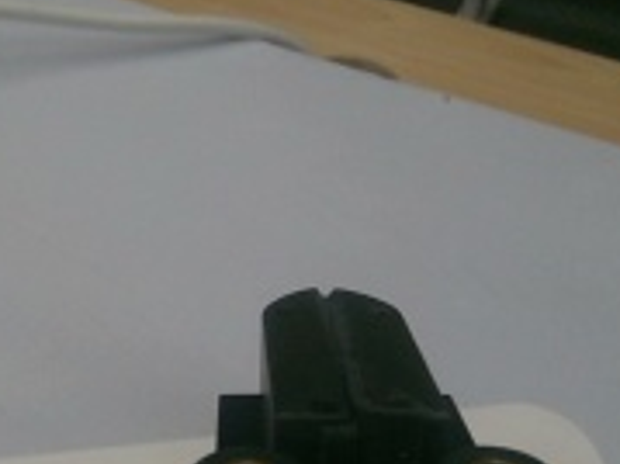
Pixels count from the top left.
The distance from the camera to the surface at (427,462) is 77mm.
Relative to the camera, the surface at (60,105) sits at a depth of 290mm.
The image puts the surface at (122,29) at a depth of 322mm.
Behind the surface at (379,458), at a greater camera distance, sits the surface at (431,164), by 210mm.
